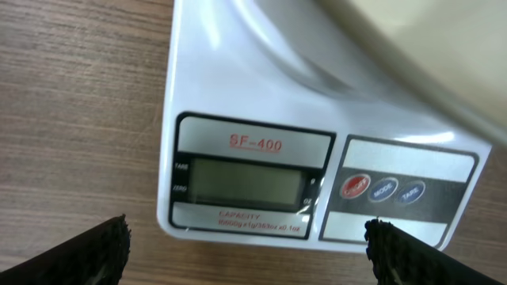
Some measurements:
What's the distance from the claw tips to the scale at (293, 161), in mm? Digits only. 37
